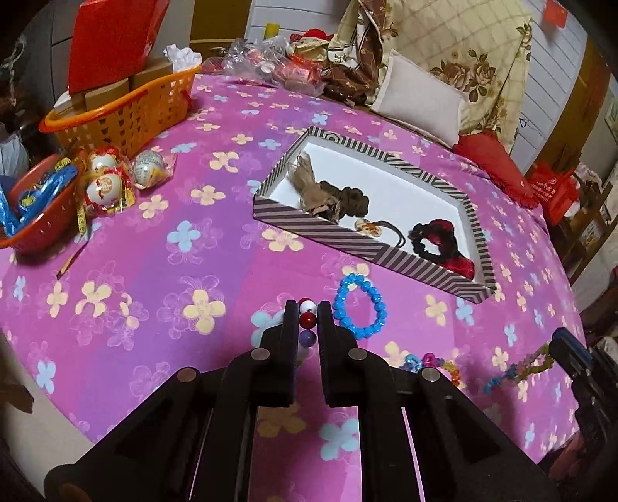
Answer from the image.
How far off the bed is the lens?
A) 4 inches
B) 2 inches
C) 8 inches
C

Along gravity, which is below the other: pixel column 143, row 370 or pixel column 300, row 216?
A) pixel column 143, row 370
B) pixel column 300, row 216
A

